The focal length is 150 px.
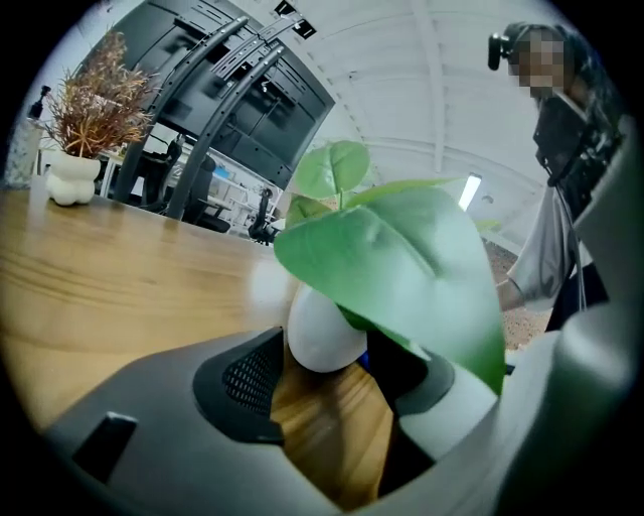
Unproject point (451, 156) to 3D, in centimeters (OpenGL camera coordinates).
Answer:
(210.6, 164.2, -177.5)

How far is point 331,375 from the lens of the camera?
0.437ft

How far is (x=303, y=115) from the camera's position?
2.070 feet

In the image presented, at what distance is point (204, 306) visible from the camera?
135 mm

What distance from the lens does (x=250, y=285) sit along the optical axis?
0.753ft

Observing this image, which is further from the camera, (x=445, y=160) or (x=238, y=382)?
(x=445, y=160)

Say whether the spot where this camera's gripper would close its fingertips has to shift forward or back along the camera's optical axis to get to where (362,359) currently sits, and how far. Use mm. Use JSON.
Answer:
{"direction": "forward", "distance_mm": 58}

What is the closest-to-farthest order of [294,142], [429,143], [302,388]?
[302,388]
[294,142]
[429,143]

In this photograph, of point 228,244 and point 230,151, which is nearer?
point 228,244

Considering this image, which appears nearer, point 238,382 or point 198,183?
point 238,382

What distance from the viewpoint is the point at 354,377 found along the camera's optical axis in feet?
0.46

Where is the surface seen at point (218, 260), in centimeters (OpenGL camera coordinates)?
(-19.3, -0.7, -24.9)

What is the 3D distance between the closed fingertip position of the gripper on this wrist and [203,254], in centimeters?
26.4

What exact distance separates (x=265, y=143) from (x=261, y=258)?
0.57 metres

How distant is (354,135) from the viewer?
95.70 inches

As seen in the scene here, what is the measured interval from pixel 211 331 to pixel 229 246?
283mm

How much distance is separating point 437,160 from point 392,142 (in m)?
0.88

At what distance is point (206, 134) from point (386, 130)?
293.0 centimetres

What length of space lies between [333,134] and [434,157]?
2083mm

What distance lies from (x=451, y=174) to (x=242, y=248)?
136.04 inches

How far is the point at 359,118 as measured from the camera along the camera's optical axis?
2.09 meters

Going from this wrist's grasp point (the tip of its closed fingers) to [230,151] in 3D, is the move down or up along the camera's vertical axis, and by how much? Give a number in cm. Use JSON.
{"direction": "up", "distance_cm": 47.7}

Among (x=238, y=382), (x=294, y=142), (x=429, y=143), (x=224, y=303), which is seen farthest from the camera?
(x=429, y=143)

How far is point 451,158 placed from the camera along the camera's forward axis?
181.1 centimetres

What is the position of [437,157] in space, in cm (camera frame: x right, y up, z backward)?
(185.7, 161.0, -186.3)

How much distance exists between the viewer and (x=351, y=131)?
2.34 m

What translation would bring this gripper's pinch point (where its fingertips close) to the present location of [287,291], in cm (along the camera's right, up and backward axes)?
(-7.6, -1.4, -17.0)
